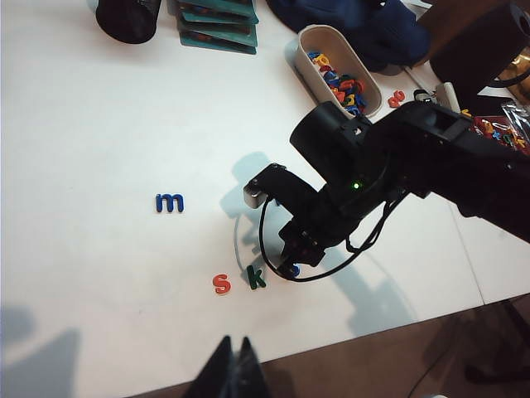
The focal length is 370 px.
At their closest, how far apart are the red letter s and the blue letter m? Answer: 10 centimeters.
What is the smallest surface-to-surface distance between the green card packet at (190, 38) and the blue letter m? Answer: 26 centimeters.
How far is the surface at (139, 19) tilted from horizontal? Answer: 60 deg.
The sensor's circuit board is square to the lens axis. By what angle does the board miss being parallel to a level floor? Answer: 32 deg.
